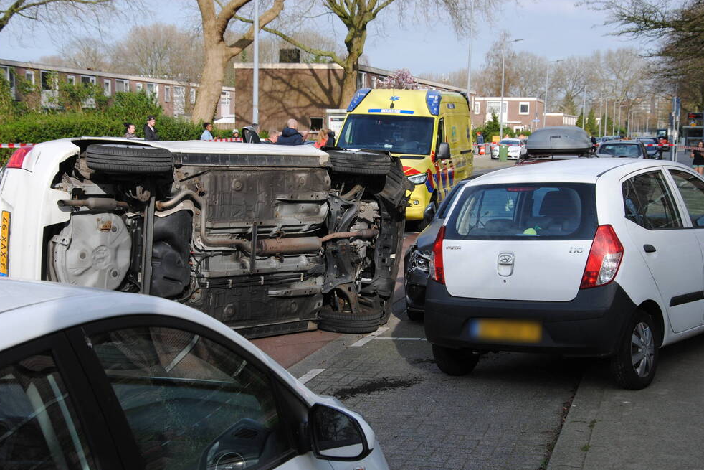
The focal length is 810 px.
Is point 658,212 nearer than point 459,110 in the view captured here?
Yes

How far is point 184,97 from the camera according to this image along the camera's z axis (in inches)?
2362

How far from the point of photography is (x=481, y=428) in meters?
5.30

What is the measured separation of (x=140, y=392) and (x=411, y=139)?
14.6 m

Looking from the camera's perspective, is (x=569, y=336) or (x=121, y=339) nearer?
(x=121, y=339)

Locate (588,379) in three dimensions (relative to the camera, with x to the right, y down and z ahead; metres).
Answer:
(1.84, 1.12, 6.29)

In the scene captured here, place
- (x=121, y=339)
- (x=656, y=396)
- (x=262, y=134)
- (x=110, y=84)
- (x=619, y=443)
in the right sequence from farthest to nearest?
1. (x=110, y=84)
2. (x=262, y=134)
3. (x=656, y=396)
4. (x=619, y=443)
5. (x=121, y=339)

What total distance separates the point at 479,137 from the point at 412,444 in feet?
193

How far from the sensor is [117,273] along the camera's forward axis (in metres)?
6.81

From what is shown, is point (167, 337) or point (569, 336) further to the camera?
point (569, 336)

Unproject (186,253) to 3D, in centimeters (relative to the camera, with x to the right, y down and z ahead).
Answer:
(-144, 16, 706)

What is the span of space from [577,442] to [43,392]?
152 inches

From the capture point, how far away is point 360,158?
314 inches

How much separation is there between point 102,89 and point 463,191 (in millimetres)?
40682

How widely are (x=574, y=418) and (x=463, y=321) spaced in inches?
41.1

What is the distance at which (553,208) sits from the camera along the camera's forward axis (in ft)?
19.7

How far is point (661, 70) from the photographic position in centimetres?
2313

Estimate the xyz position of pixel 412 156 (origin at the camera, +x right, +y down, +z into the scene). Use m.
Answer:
(1.19, -1.54, 15.94)

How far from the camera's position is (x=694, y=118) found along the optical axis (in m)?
75.8

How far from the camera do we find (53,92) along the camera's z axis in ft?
120

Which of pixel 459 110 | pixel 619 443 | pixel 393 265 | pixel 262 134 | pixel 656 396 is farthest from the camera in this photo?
pixel 262 134

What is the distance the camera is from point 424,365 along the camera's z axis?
22.9 feet

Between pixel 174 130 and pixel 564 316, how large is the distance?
2378cm
